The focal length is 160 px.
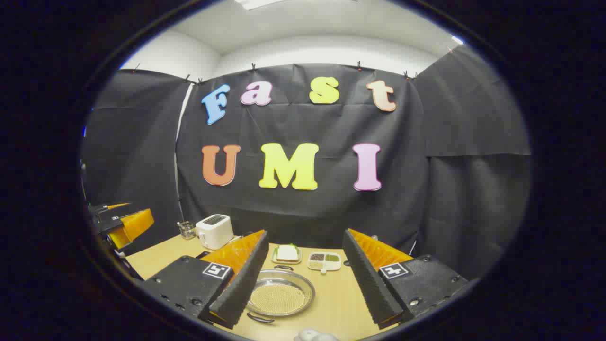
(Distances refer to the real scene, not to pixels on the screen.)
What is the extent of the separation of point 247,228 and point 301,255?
0.436m

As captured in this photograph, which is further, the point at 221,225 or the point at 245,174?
the point at 245,174

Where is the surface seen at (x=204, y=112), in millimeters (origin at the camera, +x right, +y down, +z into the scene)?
(-828, -576, 970)

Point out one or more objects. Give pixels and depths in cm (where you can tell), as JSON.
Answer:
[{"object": "white toaster", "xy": [214, 230], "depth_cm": 64.3}, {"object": "divided condiment dish", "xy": [324, 261], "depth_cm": 62.4}, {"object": "shallow metal pot", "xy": [280, 297]}, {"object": "sandwich plate", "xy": [287, 254], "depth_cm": 65.3}, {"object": "glass", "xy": [187, 230]}, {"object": "wooden table", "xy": [331, 298]}]

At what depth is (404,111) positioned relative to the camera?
0.835 meters

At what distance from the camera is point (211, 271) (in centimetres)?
5.8

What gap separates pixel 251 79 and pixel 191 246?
54.73 inches

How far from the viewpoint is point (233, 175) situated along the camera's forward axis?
3.073 feet

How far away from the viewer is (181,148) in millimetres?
981

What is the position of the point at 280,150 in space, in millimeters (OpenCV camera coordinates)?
(-150, -167, 942)

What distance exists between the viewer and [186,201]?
36.66 inches

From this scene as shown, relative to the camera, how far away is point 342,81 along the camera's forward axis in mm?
919

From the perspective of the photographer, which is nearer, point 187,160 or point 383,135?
point 383,135

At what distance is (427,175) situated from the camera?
32.18 inches

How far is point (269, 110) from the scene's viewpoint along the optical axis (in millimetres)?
955

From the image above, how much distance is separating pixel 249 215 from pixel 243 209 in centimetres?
6.4

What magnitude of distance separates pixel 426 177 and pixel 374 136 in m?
0.507

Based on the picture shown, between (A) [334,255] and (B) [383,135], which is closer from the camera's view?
(A) [334,255]
